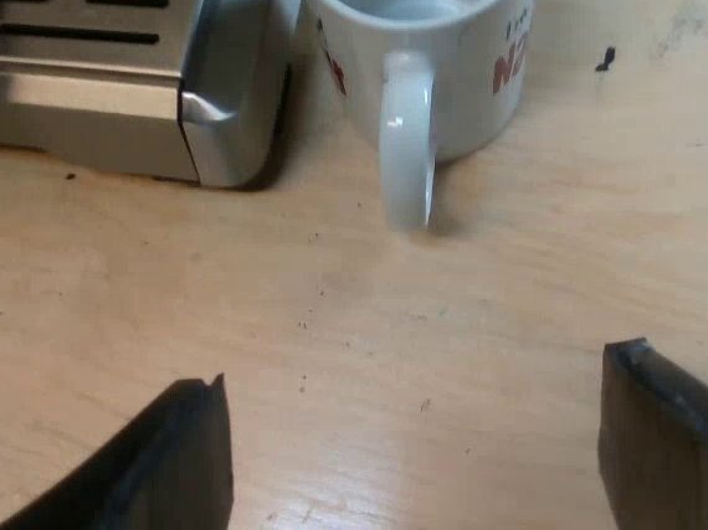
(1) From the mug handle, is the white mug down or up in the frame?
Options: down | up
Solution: up
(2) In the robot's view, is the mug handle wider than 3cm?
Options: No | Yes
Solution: No
